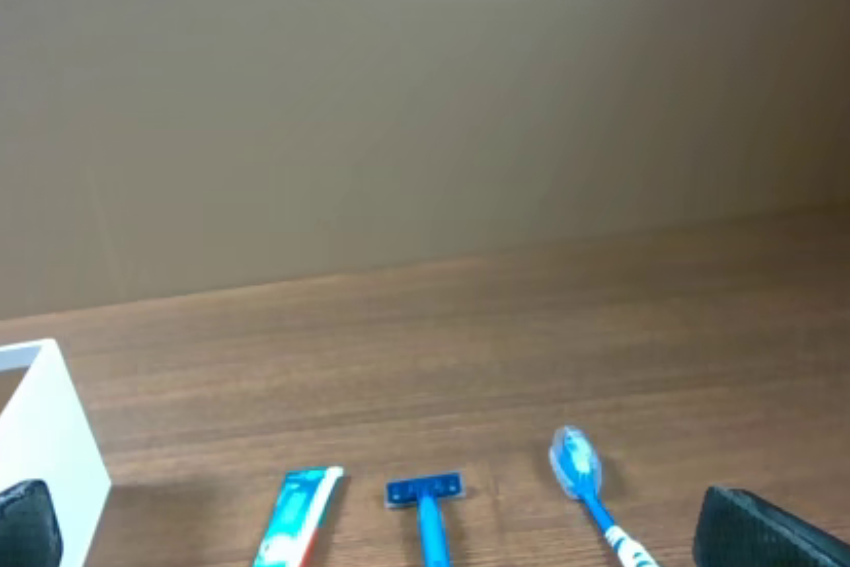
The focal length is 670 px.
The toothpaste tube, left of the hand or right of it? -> left
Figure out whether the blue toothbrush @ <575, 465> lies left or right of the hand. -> right
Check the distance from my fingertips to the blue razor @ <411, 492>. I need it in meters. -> 0.271 m
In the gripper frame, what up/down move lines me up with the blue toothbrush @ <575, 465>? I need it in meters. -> down: 0.161 m
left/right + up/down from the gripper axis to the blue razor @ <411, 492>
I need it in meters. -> right: 0.008 m, down: 0.182 m
